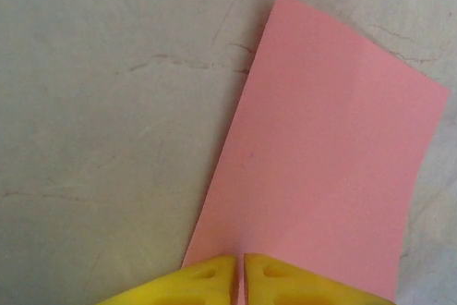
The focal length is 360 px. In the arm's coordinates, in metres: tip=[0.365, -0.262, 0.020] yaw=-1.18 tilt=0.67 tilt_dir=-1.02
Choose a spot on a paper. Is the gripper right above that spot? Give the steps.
Paper: pixel (335, 122)
Where the gripper would land: (235, 270)
Gap right in the picture ~ 0.032 m
Gap up in the picture ~ 0.035 m
Picture right, in the arm's axes = (cos(yaw), sin(yaw)) = (cos(-1.18), sin(-1.18)) = (0.381, -0.925)
Picture up, in the arm's axes = (-sin(yaw), cos(yaw)) = (0.925, 0.381)
Move = gap right * picture right + gap up * picture up = 0.032 * (0.381, -0.925) + 0.035 * (0.925, 0.381) = (0.045, -0.016) m
Goal = tip + move = (0.365, -0.262) + (0.045, -0.016) = (0.410, -0.278) m
Length of the move = sqrt(0.045**2 + (-0.016)**2) = 0.048 m
Lined up (within 0.02 m)? 0.048 >= 0.02, so no
